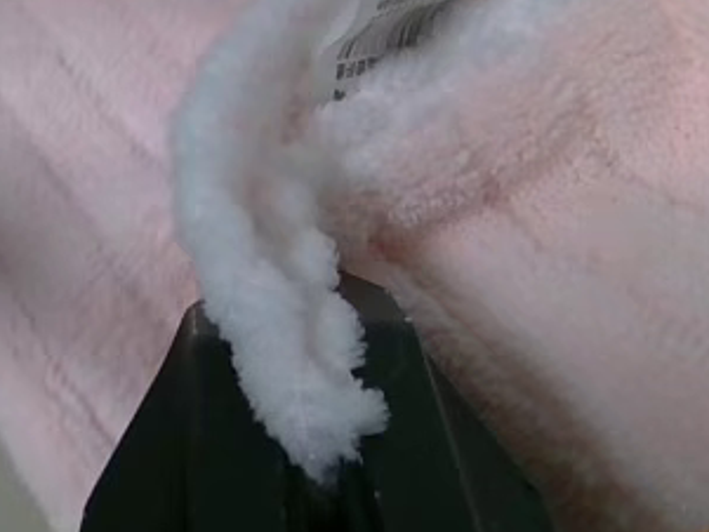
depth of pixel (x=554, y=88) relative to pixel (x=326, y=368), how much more Estimated 31 mm.
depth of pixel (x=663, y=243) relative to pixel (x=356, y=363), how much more Estimated 28 mm.
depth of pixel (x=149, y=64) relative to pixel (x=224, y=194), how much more Estimated 26 mm.
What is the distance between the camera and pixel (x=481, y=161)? Estimated at 99 mm.
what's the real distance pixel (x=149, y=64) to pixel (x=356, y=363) About 58 mm.
